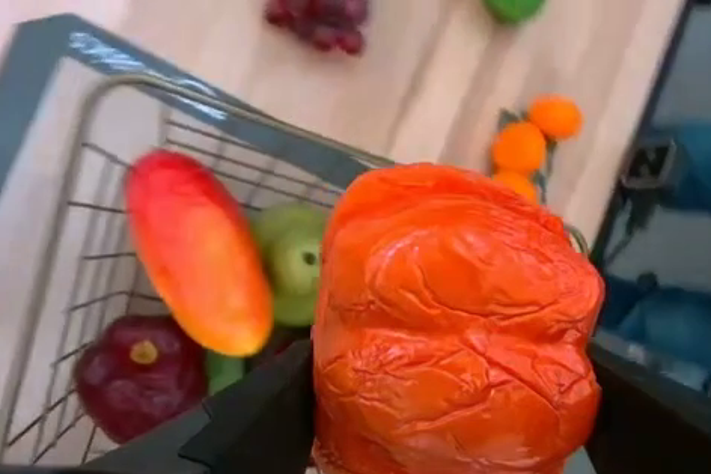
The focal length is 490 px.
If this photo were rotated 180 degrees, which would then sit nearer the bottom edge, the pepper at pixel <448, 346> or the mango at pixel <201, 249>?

The mango

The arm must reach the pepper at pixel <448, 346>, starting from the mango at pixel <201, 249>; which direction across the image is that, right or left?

Right

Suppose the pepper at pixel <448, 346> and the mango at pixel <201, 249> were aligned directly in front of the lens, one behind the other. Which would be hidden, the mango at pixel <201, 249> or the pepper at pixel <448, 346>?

The mango

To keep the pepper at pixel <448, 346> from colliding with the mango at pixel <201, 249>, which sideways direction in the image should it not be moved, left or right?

Left

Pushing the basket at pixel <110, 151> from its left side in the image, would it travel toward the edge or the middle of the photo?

The middle

